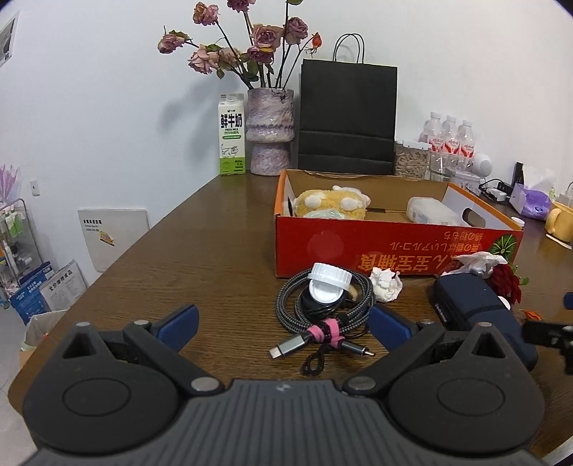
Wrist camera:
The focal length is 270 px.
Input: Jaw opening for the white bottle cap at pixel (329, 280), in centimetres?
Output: 3.4 centimetres
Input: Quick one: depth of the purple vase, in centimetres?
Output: 64.5 centimetres
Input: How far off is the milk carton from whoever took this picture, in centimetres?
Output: 65.5 centimetres
